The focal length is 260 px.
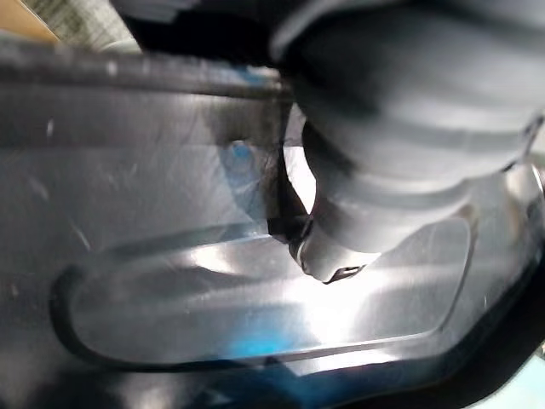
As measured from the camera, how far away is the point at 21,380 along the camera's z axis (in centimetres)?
16.9

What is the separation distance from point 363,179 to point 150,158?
3.30 inches

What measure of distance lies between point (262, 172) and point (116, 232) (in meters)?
0.074

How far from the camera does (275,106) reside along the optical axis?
0.310 feet

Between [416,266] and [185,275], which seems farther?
[416,266]

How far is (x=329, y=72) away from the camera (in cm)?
5.4

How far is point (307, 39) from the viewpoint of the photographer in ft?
0.157

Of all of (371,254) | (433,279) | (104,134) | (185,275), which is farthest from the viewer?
(433,279)

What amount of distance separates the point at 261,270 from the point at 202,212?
0.038 metres

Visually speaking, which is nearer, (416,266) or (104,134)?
(104,134)

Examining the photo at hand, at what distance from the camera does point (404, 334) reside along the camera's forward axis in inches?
6.57

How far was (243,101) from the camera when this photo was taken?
9.4 cm

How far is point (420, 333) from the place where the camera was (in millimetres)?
163

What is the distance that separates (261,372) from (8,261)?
0.140 meters

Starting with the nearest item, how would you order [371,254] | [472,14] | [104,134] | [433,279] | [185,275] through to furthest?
1. [472,14]
2. [371,254]
3. [104,134]
4. [185,275]
5. [433,279]

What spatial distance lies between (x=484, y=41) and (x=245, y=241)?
100 mm

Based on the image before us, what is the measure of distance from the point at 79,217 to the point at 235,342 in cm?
10.3

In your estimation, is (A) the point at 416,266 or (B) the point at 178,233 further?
(A) the point at 416,266

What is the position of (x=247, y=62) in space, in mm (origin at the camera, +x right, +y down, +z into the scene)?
(-8, -36, 61)

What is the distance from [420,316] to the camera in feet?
0.534

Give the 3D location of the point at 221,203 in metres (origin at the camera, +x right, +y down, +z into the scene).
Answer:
(-0.025, -0.004, 0.110)

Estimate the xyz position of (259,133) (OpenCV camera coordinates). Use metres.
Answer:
(-0.008, -0.031, 0.099)

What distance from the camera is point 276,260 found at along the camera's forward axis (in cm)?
11.9
